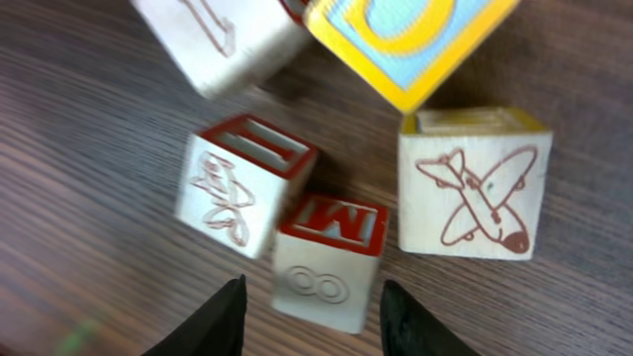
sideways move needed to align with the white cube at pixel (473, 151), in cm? About 3.3 cm right, I think.
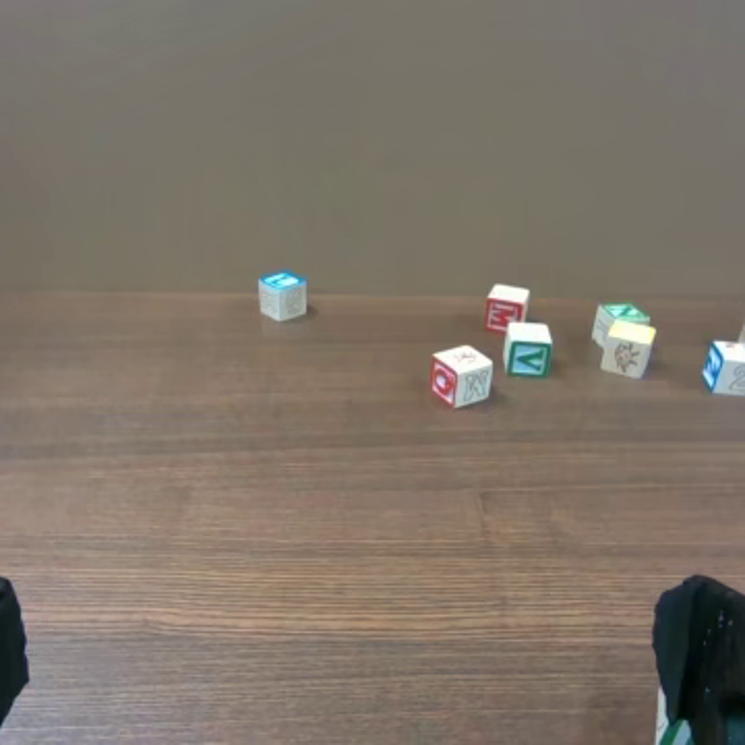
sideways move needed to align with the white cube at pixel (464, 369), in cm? About 7.3 cm right, I think.
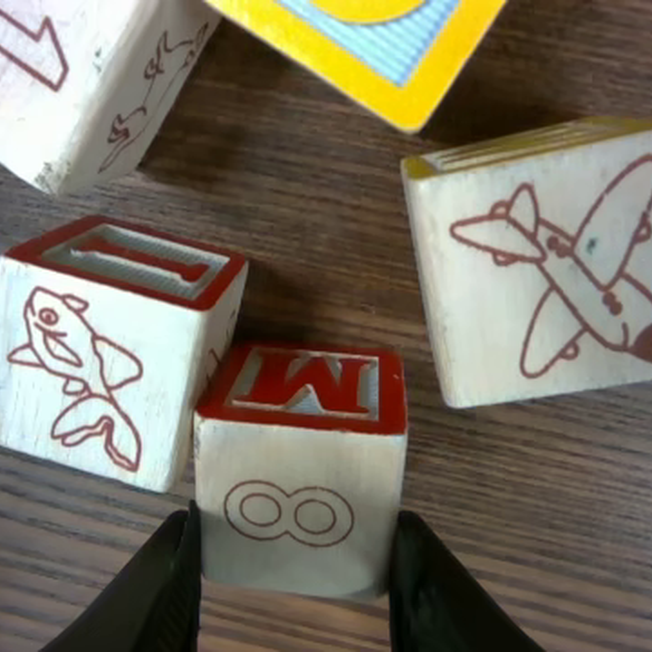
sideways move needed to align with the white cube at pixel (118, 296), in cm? About 2.3 cm left, I think.
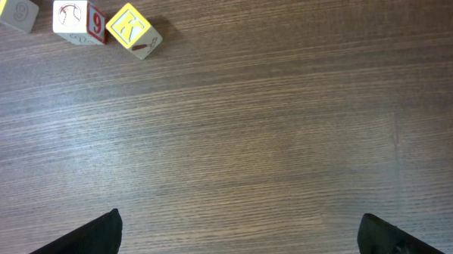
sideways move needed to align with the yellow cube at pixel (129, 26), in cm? About 9.7 cm left, I think.
